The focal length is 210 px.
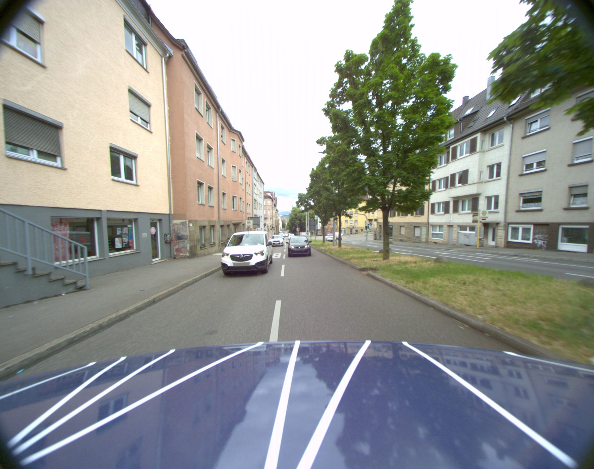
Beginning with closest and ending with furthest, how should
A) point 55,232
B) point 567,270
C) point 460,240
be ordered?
point 55,232, point 567,270, point 460,240

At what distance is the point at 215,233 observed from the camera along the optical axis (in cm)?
1656

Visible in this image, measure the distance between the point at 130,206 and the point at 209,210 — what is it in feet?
21.5

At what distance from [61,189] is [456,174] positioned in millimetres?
30171

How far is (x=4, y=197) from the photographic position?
16.8ft

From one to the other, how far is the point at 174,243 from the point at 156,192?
300 cm

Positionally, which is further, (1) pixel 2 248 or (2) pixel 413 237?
(2) pixel 413 237

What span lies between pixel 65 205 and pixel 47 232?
96 cm

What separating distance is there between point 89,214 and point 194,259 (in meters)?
6.01

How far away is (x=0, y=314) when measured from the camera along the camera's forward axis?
4.16 meters

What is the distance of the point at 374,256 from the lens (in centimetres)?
1259

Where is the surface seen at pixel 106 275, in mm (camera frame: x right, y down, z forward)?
(-7183, 1461, 7801)

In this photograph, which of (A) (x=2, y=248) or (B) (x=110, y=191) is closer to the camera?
(A) (x=2, y=248)

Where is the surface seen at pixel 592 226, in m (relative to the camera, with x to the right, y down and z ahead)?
(18.51, -0.66, 13.10)

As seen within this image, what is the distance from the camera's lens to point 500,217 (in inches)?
741

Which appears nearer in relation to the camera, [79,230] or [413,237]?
[79,230]

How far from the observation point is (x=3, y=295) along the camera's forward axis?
421cm

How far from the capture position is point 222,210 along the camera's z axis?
60.7 ft

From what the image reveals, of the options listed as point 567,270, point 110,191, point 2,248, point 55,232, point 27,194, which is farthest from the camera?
point 567,270

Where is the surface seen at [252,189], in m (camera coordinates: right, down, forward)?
(-7.50, -7.83, 34.57)

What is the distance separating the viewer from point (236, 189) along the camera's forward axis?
21.8 meters

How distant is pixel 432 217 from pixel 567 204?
1334cm

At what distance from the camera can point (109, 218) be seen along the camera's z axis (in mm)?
7971
